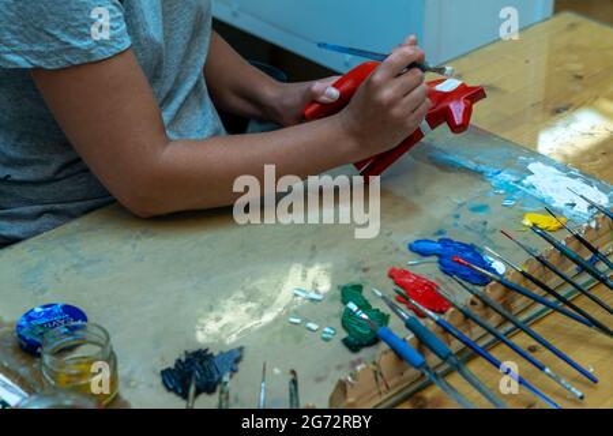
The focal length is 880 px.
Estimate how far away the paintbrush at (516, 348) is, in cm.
82.4
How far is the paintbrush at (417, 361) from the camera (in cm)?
80.7
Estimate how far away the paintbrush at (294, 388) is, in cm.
78.6
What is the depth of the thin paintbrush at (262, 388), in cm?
78.1
